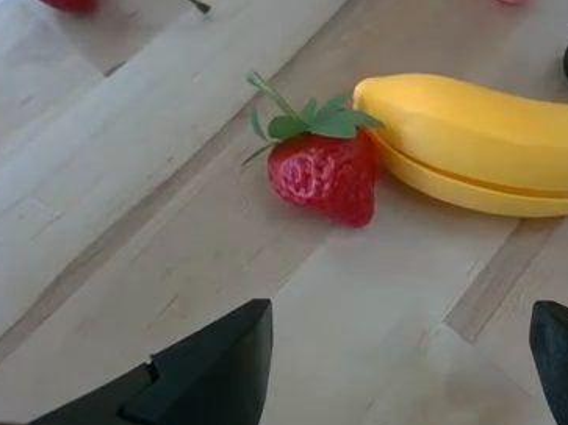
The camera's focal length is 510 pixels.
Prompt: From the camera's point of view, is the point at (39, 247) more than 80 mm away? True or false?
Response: True.

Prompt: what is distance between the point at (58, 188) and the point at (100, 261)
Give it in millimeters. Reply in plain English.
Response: distance from the point at (58, 188) to the point at (100, 261) is roughly 27 mm

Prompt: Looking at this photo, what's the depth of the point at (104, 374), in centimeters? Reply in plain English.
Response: From where the picture was taken, the point at (104, 374) is about 14.9 cm away.

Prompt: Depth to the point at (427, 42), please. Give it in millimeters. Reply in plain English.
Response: The z-distance from the camera to the point at (427, 42) is 178 mm.

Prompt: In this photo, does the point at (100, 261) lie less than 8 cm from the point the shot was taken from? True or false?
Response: False.

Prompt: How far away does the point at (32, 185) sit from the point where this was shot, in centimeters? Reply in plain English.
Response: The point at (32, 185) appears at a camera distance of 16.5 cm.

